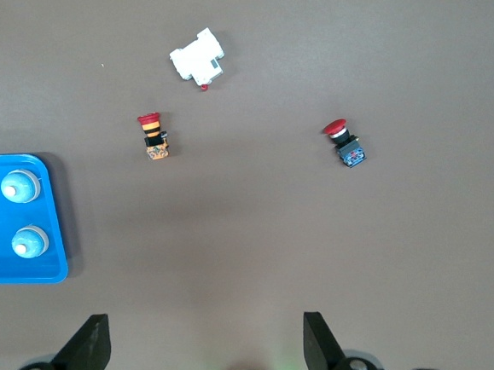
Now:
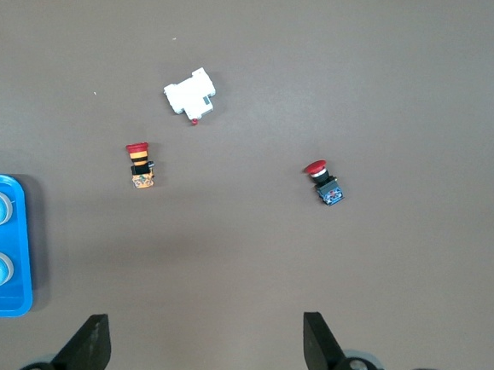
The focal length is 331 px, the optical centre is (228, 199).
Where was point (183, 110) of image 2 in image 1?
[191, 76]
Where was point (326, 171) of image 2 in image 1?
[346, 131]
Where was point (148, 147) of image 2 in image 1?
[159, 117]
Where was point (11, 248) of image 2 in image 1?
[44, 222]
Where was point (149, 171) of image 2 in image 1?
[163, 142]
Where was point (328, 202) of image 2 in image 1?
[348, 164]
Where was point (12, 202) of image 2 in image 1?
[38, 179]
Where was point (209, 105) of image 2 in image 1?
[218, 68]
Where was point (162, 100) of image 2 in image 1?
[169, 66]
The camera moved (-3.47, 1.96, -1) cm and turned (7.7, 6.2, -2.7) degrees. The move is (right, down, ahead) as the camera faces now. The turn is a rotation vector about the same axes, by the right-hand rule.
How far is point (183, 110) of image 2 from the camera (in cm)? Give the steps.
Match in image 1: (191, 76)
Lens distortion: small
Corrected for the turn = (191, 76) rotated by (-7.7, -6.2, 2.7) degrees = (161, 121)
Parallax in x = 161 − 183 = -22 px
Pixels from centre = 161 − 228 = -67 px
Depth = (focal length × move right − pixels from centre × move ahead) ÷ parallax = (331 × (-3.47) − (-67) × (-1)) ÷ (-22) = (-1148.57 − 67) ÷ (-22) = -1215.57 ÷ (-22) = 55.3 cm
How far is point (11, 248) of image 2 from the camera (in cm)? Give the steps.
Match in image 1: (44, 222)
Lens distortion: small
Corrected for the turn = (44, 222) rotated by (-7.7, -6.2, 2.7) degrees = (-12, 260)
Parallax in x = -12 − 11 = -23 px
Pixels from centre = -12 − 228 = -240 px
Depth = (focal length × move right − pixels from centre × move ahead) ÷ parallax = (331 × (-3.47) − (-240) × (-1)) ÷ (-23) = (-1148.57 − 240) ÷ (-23) = -1388.57 ÷ (-23) = 60.4 cm
